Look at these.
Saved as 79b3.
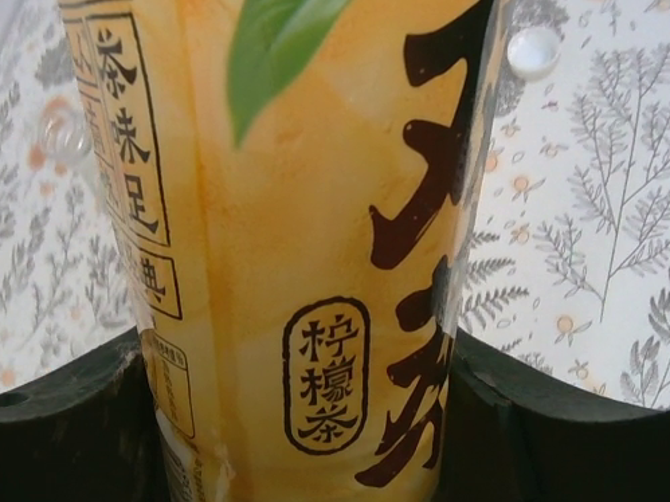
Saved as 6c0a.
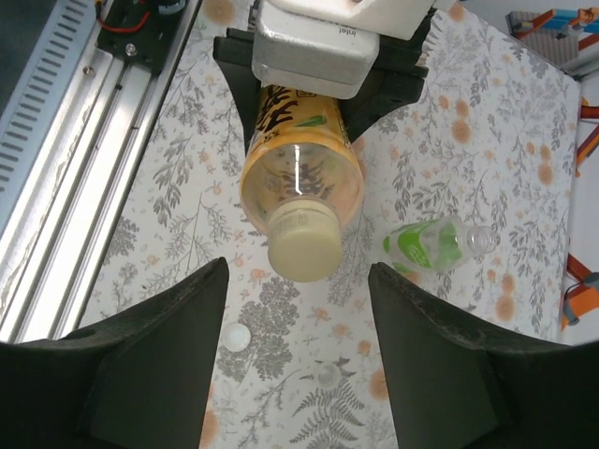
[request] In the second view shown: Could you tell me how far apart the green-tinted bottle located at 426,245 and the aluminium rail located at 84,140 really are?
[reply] Roughly 15.4 inches
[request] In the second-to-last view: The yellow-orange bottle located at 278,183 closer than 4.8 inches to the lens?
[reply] Yes
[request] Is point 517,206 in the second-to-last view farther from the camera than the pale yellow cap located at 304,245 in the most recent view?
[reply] Yes
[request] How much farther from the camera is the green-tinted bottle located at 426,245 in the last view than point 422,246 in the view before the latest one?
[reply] 13.9 inches
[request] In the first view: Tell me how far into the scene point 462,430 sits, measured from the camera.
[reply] Roughly 3.6 inches
